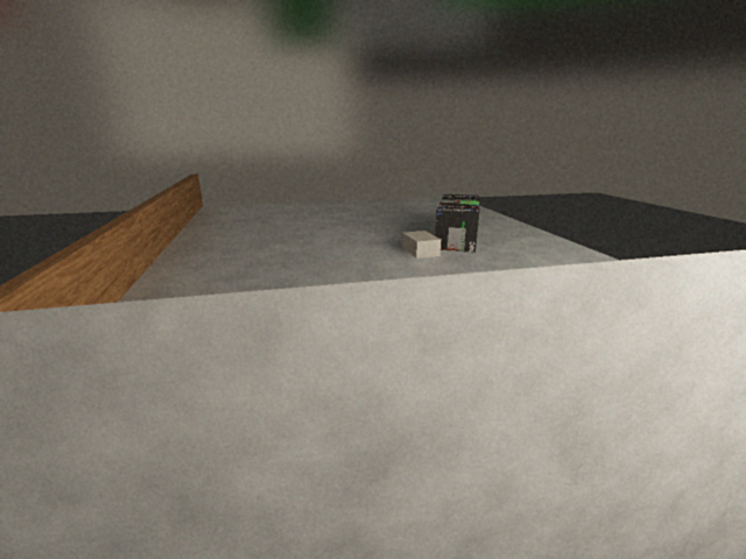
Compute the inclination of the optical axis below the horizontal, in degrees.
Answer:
21
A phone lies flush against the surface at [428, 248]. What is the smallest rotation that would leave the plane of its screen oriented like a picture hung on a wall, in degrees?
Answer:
0
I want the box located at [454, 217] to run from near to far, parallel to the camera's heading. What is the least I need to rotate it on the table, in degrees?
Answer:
14
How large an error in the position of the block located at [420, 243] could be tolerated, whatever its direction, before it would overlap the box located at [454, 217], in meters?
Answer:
0.008
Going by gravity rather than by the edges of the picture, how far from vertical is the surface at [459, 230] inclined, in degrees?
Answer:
0
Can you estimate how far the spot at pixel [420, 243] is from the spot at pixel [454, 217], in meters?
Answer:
0.098
